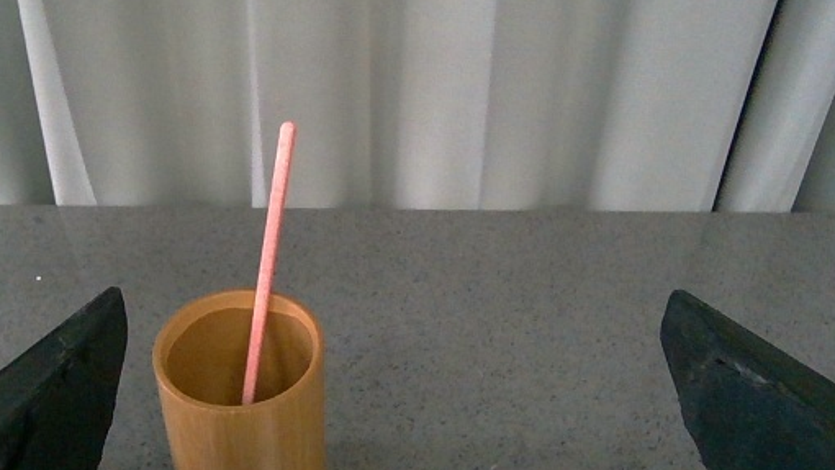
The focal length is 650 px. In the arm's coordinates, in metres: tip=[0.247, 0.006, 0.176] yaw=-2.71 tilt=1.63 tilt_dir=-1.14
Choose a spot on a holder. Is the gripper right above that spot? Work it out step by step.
Holder: pixel (241, 449)
Spot straight below the gripper: below the image
Gap right in the image ≈ -0.052 m
Gap up in the image ≈ 0.121 m
Image right, in the arm's axes = (cos(yaw), sin(yaw)) = (cos(-2.71), sin(-2.71)) = (-0.908, -0.418)
Image up, in the arm's axes = (-sin(yaw), cos(yaw)) = (0.418, -0.908)
Move = gap right × image right + gap up × image up = -0.052 × (-0.908, -0.418) + 0.121 × (0.418, -0.908) = (0.098, -0.088) m
New position = tip + move = (0.247, 0.006) + (0.098, -0.088) = (0.345, -0.082) m
Distance to move = √(0.098² + (-0.088)²) = 0.132 m
Lined up (within 0.02 m)? 0.132 ≥ 0.02, so no
